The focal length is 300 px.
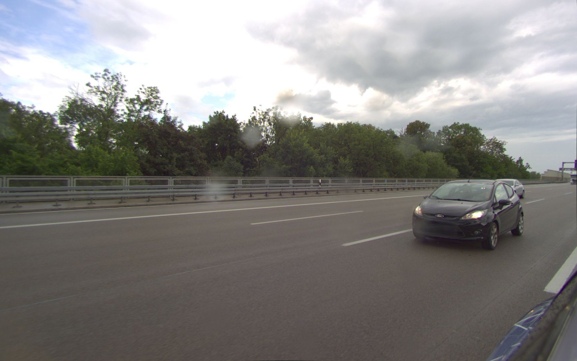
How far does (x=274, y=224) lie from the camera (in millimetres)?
9340

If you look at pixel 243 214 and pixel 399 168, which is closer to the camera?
pixel 243 214

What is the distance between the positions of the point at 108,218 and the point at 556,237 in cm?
1323

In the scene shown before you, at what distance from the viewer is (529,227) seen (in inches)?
348

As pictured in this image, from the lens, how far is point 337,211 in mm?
12953

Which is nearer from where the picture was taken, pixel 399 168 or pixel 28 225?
pixel 28 225

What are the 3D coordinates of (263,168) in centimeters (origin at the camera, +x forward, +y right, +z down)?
(3246, -231, -92)

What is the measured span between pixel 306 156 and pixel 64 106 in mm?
50624

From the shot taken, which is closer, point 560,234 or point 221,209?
point 560,234

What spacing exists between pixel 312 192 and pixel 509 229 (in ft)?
59.5

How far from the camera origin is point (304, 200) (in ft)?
60.6

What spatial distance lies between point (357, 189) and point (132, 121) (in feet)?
78.8

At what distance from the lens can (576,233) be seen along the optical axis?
794 cm

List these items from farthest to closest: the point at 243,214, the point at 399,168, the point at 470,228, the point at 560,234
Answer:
the point at 399,168 > the point at 243,214 > the point at 560,234 > the point at 470,228

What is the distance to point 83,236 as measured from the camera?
23.6 feet

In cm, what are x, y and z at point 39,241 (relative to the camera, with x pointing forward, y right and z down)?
(661, -544, 138)

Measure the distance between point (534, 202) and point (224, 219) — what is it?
18.4 meters

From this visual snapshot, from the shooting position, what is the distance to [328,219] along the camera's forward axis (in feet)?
34.1

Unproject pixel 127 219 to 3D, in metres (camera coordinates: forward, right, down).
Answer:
(9.94, -5.24, 1.37)

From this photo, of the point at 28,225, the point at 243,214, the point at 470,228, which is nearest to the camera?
the point at 470,228

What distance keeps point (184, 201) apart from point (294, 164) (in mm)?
16381

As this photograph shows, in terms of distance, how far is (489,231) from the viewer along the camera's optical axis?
623 centimetres

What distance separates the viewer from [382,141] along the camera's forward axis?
38.6 m
